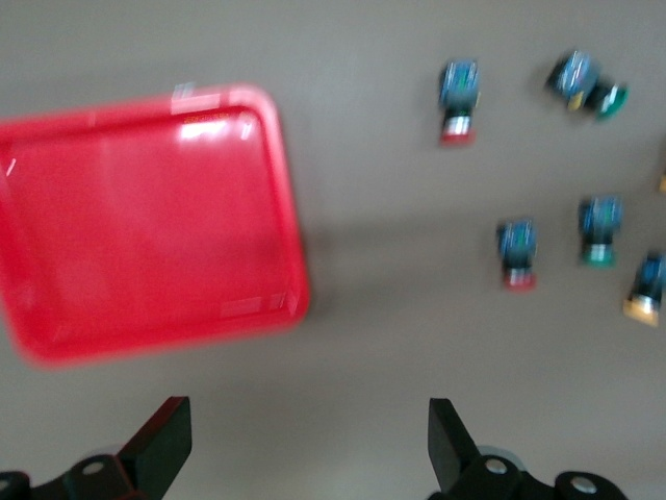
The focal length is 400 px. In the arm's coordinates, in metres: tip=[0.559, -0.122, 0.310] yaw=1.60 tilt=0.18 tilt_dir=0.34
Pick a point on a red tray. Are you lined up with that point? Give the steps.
Red tray: pixel (146, 219)
Spot straight below the gripper: (312, 238)
Error right in the picture: about -0.185 m
Error up in the picture: about 0.029 m
Picture right, in the arm's axes = (cos(yaw), sin(yaw)) = (cos(1.60), sin(1.60)) = (-0.029, 1.000)
Picture up, in the arm's axes = (-sin(yaw), cos(yaw)) = (-1.000, -0.029)
Move = error right * picture right + error up * picture up = -0.185 * (-0.029, 1.000) + 0.029 * (-1.000, -0.029) = (-0.024, -0.186) m
New position = tip + move = (0.559, -0.122) + (-0.024, -0.186) = (0.535, -0.308) m
Length of the move = sqrt((-0.024)^2 + (-0.186)^2) = 0.188 m
Lined up (within 0.02 m)? 0.188 >= 0.02, so no
